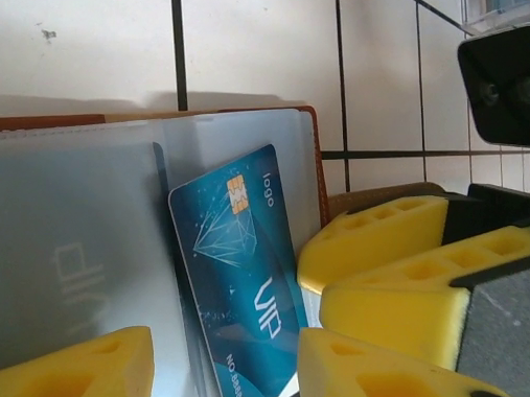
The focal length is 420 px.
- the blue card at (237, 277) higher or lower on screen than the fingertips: higher
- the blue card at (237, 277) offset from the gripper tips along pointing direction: 3.5 cm
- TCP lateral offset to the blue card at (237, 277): right: 0.4 cm
